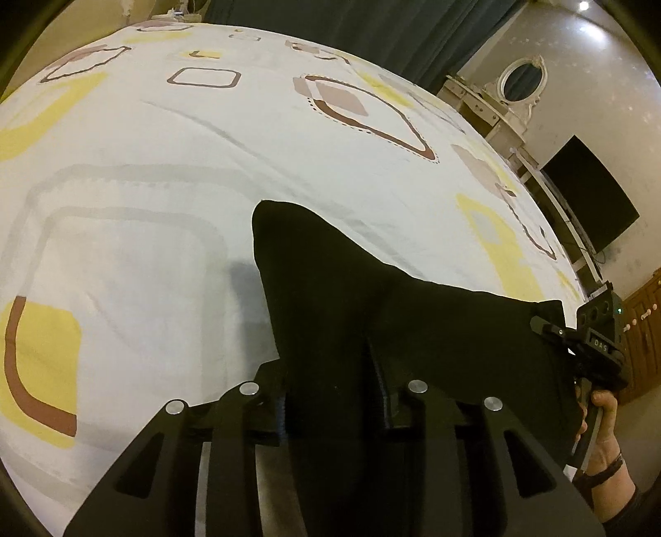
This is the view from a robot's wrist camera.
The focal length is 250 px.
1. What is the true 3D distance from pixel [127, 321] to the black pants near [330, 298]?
0.105 m
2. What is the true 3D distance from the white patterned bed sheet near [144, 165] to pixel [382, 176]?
0.233 m
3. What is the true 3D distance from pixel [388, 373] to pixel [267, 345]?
0.064 m
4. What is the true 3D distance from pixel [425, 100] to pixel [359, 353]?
1.130 m
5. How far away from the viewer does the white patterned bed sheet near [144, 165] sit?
0.142 m
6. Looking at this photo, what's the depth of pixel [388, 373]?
0.088 m
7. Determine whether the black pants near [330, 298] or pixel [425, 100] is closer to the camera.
the black pants near [330, 298]
